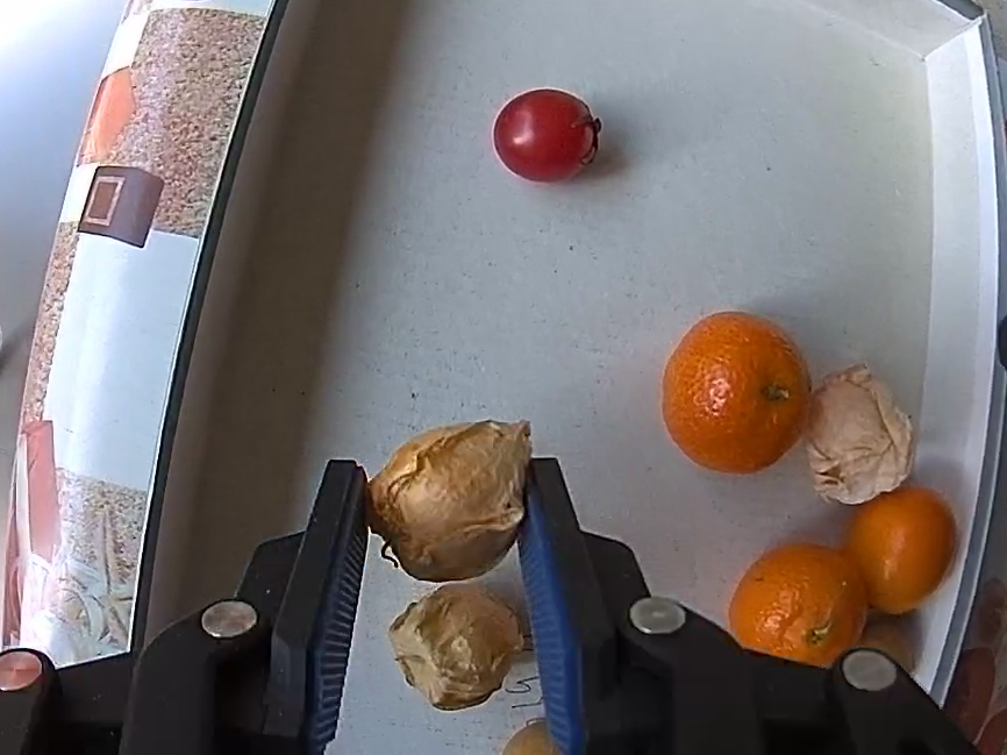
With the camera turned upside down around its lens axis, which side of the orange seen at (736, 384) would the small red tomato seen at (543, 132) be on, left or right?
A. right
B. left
A
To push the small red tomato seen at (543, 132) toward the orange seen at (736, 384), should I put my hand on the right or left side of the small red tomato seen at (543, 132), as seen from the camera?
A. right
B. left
B
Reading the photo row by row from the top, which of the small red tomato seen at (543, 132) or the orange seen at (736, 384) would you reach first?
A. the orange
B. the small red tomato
B
